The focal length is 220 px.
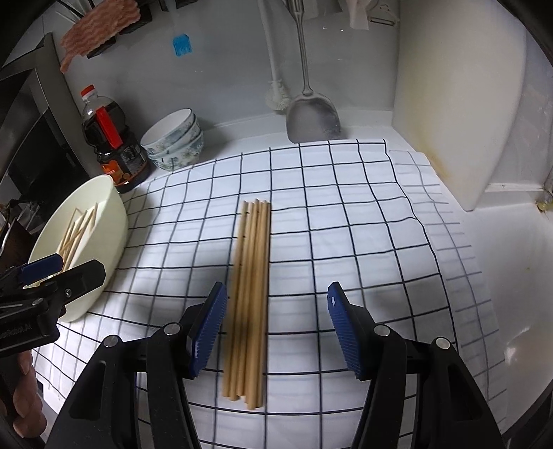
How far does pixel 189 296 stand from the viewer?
0.722ft

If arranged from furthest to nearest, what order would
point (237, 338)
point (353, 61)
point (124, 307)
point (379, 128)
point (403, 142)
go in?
1. point (379, 128)
2. point (403, 142)
3. point (353, 61)
4. point (124, 307)
5. point (237, 338)

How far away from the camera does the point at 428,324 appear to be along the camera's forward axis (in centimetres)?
15.5

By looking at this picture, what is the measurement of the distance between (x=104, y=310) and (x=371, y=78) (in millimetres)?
614

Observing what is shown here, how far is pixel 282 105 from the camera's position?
379 mm

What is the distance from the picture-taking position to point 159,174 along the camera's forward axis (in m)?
0.414

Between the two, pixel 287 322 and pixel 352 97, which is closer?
pixel 287 322

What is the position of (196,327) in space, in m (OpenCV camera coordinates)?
(-0.032, 0.041, 0.076)

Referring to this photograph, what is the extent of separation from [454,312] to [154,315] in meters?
0.331

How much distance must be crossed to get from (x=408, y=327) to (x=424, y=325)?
19 millimetres

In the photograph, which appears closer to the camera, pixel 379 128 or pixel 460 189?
pixel 460 189

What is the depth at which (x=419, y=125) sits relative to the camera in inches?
11.85

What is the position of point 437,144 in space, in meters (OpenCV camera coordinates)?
(0.263, -0.136, 0.266)

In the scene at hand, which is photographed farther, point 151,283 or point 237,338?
point 151,283

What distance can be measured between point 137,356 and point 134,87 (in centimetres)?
50.3

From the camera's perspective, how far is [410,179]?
0.925ft

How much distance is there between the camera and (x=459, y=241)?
20.5 cm

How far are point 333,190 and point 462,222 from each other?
0.650ft

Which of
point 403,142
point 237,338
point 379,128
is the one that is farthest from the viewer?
point 379,128

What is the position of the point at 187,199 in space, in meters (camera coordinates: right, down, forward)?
(-0.143, -0.042, 0.328)

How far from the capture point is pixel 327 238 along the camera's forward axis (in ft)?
0.795

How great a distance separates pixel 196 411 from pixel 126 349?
0.146m

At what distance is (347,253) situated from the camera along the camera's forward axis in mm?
225
